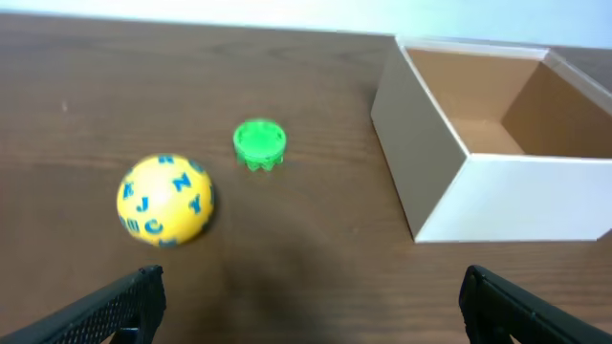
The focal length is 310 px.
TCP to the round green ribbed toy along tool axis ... 22.0 centimetres
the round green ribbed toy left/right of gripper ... left
